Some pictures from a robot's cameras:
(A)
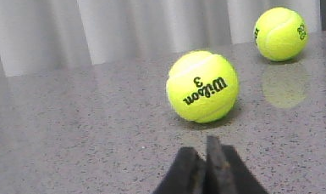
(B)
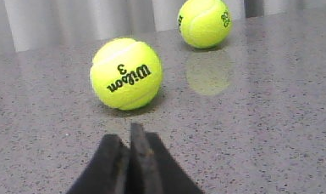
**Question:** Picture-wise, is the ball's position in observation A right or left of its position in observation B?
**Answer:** right

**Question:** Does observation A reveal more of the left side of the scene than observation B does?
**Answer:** yes

